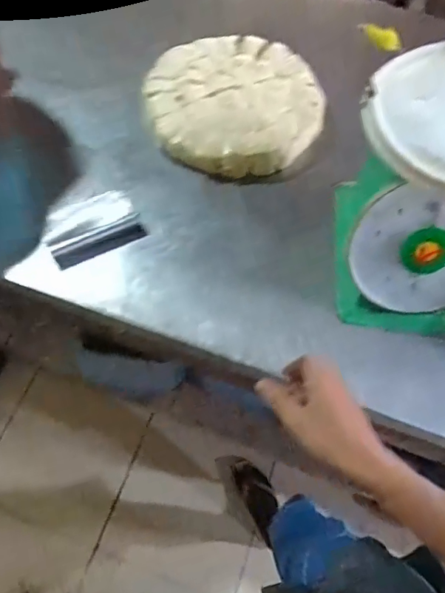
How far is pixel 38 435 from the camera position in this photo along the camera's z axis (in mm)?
1428

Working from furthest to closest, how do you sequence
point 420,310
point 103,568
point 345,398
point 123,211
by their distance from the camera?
point 103,568 → point 123,211 → point 420,310 → point 345,398

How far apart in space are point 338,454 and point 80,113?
2.295 feet

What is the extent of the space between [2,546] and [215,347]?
1.007m

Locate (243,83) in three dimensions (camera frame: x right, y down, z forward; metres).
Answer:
(0.036, -0.367, 0.810)

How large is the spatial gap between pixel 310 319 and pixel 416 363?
0.557ft

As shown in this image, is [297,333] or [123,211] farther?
[123,211]

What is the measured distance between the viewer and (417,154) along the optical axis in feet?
1.629

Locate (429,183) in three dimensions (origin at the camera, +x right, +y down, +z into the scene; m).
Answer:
(0.216, -0.118, 0.491)

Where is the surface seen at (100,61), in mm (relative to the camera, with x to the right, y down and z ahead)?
(-257, -492, 987)

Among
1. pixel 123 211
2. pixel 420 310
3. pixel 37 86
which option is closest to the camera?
pixel 420 310

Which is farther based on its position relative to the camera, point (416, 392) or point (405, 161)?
point (416, 392)

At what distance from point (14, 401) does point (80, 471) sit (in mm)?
292

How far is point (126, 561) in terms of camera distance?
122.3 cm

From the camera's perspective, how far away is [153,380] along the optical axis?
1.300 metres

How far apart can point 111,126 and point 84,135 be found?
4.9 centimetres

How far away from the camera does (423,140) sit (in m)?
0.503

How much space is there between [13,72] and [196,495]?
110.8 centimetres

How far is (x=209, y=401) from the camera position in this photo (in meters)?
1.299

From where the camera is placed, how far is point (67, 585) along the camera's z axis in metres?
1.237

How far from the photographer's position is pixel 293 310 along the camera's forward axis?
2.280 feet

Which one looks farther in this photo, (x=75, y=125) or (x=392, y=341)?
(x=75, y=125)

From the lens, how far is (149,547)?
4.089 feet
